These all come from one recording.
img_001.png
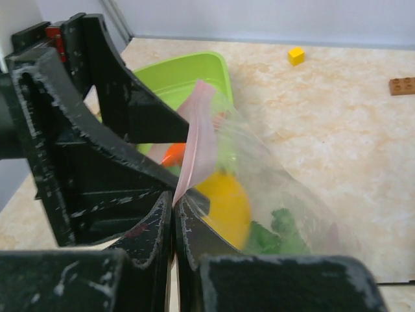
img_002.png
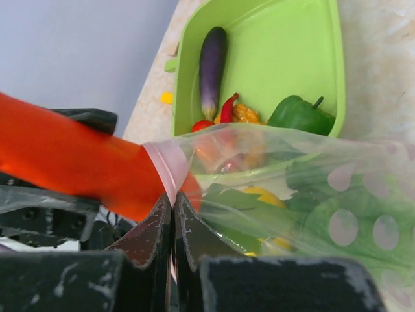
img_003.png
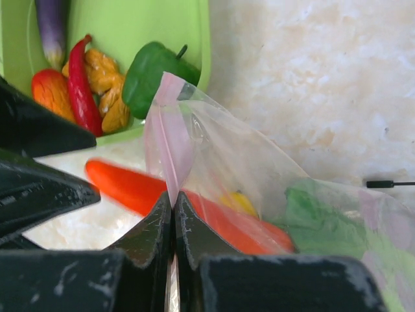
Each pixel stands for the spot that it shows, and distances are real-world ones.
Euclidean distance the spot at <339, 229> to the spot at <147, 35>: 13 inches
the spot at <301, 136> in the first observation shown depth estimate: 21 inches
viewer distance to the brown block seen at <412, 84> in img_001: 20 inches
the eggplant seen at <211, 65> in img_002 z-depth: 21 inches
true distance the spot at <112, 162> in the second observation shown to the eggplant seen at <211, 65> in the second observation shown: 18 inches
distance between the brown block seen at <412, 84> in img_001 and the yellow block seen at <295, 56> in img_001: 8 inches
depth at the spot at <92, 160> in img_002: 5 inches
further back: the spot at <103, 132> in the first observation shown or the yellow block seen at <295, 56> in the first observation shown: The yellow block seen at <295, 56> in the first observation shown
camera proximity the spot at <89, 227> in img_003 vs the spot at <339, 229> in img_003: The spot at <339, 229> in img_003
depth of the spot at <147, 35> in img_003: 15 inches
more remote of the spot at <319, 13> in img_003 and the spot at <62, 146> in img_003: The spot at <319, 13> in img_003
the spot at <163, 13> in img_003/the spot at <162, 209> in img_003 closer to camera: The spot at <162, 209> in img_003
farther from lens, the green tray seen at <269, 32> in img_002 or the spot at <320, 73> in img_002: The green tray seen at <269, 32> in img_002
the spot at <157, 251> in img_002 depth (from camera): 3 inches
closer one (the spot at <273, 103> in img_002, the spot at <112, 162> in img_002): The spot at <112, 162> in img_002
